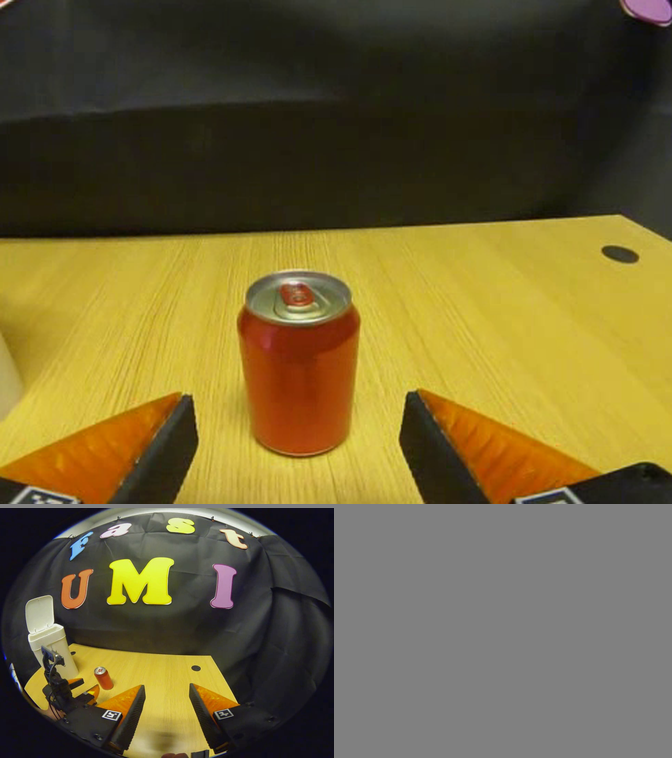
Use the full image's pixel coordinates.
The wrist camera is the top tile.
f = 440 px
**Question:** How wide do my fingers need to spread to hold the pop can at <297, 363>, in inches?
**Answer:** 2.2

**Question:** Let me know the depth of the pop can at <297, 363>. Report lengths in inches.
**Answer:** 7.6

